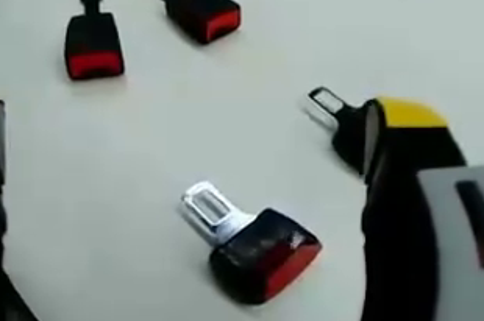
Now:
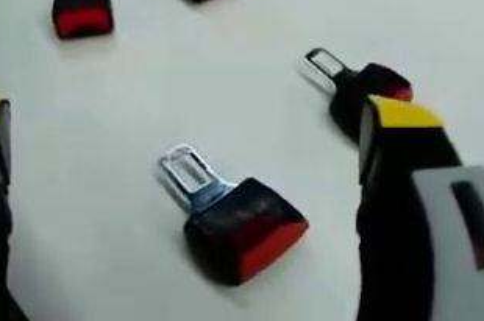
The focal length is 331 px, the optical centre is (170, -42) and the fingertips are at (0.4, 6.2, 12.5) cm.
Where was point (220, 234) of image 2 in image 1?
[245, 262]
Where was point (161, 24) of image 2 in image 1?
[169, 66]
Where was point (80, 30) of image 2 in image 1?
[91, 72]
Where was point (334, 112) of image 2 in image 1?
[337, 147]
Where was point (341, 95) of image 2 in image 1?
[343, 129]
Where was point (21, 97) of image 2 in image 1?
[34, 136]
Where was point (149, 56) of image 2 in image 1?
[160, 98]
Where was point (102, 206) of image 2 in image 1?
[128, 242]
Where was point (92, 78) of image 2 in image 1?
[106, 120]
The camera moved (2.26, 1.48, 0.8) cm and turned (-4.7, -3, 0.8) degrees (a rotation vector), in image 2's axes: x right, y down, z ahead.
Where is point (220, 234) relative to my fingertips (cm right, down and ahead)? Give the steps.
In image 1: (245, 262)
Lens distortion: too large to triangulate
Depth by eye ≈ 10.7 cm
Right of the camera ≈ 2.2 cm
Down from the camera ≈ 12.3 cm
Offset = (right, down, depth) − fingertips = (2.2, 12.3, 10.7) − (0.4, 6.2, 12.5) = (1.8, 6.1, -1.8) cm
Would the fingertips close on that exact spot? no
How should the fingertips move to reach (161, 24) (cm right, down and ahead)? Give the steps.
In image 1: (169, 66)
Lens distortion: small
With the camera's turn undone = (169, 66) rotated by (4.7, 3, -0.8) degrees = (187, 37)
Disparity in x = 187 − 161 = 26 px
Pixels from centre = 187 − 170 = 17 px
Depth = (focal length × move right − pixels from centre × move ahead) ÷ disparity = (331 × 2.26 − 17 × 0.8) ÷ 26 = (748.06 − 13.6) ÷ 26 = 734.46 ÷ 26 = 28.2 cm
Right of the camera = (x − centre x) × depth ÷ focal length = (161 − 170) × 28.2 ÷ 331 = -0.8 cm
Down from the camera = (y − centre y) × depth ÷ focal length = (24 − (-42)) × 28.2 ÷ 331 = 5.6 cm
Offset = (right, down, depth) − fingertips = (-0.8, 5.6, 28.2) − (0.4, 6.2, 12.5) = (-1.2, -0.6, 15.7) cm
Would the fingertips close on that exact spot? no
